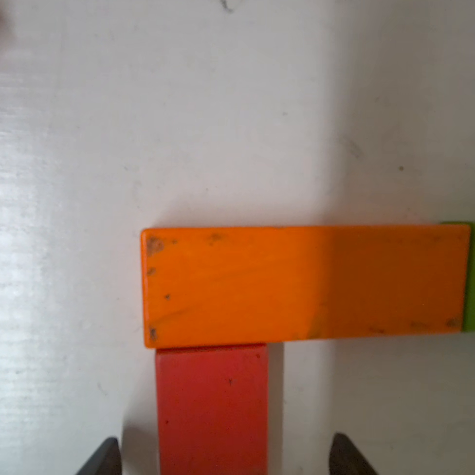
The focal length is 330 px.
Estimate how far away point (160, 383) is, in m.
0.084
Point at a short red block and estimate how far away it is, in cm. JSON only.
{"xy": [210, 456], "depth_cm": 8.8}
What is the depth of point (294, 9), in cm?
8.6
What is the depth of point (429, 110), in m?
0.095
